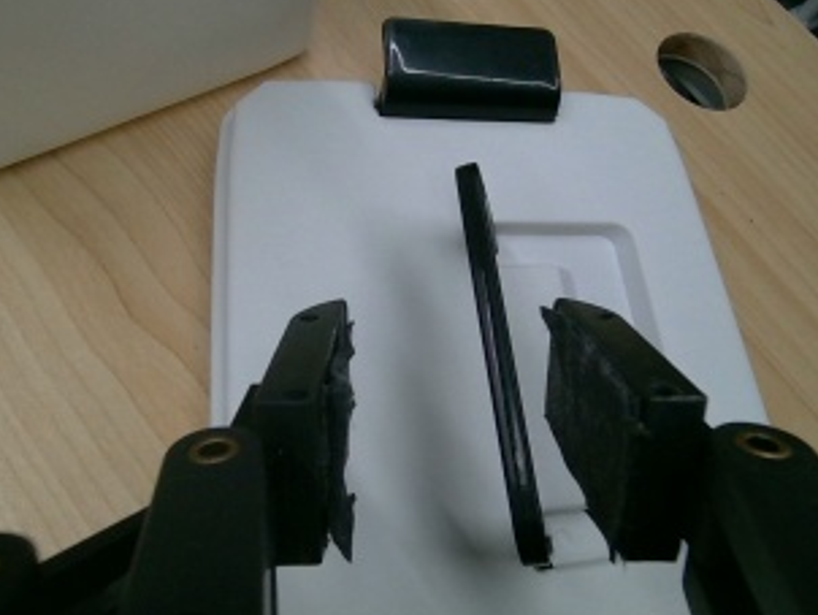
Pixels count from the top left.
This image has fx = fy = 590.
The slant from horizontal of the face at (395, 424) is 1 deg.
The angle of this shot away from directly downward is 25 deg.
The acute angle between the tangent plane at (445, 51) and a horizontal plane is 8 deg.
